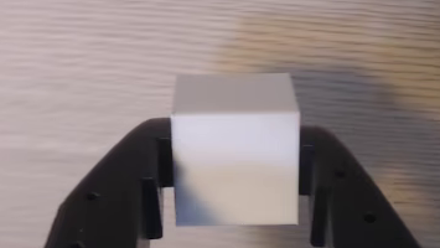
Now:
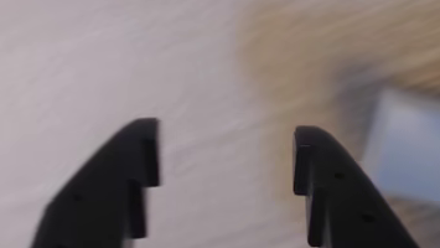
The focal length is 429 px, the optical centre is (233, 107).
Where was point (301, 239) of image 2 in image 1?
out of view
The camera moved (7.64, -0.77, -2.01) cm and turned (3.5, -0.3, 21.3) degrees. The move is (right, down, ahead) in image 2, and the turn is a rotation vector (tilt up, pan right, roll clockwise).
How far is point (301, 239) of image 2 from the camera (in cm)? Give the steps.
In image 1: out of view, so can't triangulate
Depth ≈ 17.2 cm
